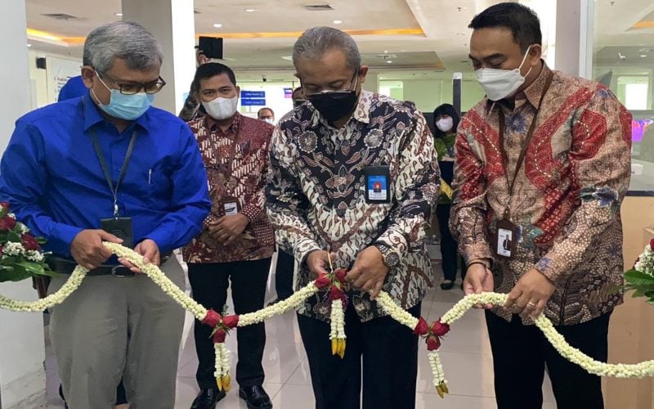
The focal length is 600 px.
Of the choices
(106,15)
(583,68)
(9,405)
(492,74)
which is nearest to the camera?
(492,74)

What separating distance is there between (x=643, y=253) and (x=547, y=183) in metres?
0.32

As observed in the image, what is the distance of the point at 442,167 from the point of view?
18.9 ft

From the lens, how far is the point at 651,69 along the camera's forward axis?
4.06 m

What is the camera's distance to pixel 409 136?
1.79 meters

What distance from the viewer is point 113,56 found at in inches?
69.6

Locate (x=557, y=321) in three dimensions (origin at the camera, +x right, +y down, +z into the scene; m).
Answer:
(0.67, 0.34, 1.74)

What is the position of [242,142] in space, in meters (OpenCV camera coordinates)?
(-0.42, -0.31, 2.98)

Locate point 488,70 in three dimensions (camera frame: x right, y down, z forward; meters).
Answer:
(0.47, -0.39, 1.75)

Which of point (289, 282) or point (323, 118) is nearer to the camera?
point (323, 118)

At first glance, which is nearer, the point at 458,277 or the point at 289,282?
the point at 289,282

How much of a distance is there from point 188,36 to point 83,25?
691 cm

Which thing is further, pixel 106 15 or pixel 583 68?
pixel 106 15

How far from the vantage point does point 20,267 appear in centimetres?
169

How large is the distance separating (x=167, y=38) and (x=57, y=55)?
11706 mm

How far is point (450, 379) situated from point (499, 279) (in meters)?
1.87

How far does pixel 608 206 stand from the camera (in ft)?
5.22

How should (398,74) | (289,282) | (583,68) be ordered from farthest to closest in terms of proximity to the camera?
(398,74)
(289,282)
(583,68)

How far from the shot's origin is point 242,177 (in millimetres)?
2965

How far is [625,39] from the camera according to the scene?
3.91 metres

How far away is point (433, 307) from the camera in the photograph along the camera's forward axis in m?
5.05

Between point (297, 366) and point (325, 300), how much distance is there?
6.77ft

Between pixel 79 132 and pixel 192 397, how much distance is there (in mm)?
1977
